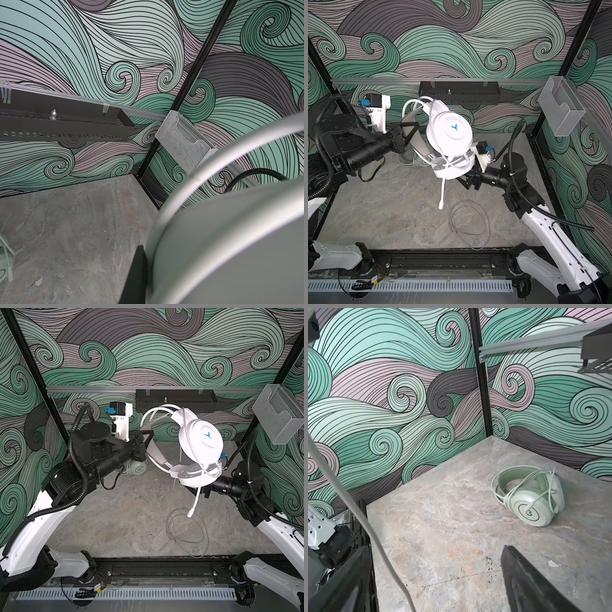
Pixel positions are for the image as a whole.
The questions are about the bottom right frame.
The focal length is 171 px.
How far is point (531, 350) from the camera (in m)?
0.580
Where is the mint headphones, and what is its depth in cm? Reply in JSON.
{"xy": [533, 497], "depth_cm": 42.7}
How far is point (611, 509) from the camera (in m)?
0.445
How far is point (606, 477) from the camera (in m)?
0.526
